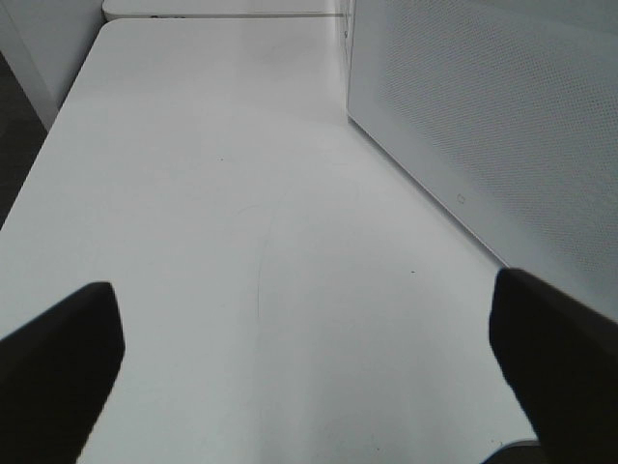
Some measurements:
In the actual world, the spot at pixel column 304, row 56 is how far from the spot at pixel column 425, row 72 in centimetres? 27.3
Estimate the distance from the camera to the spot at pixel column 218, row 52. (in centimetres) 64.6
Which of the spot at pixel column 360, row 35 and the spot at pixel column 304, row 56 is at the front, depth-wise? spot at pixel column 360, row 35
How far from the camera would you say the spot at pixel column 186, row 22 is in centimetres? 69.5
how far apart the spot at pixel column 360, row 35 and the spot at pixel column 218, row 52
(in centimetres) 25.2
How much distance separates the camera from the spot at pixel column 517, row 385 in centimetres? 11.2
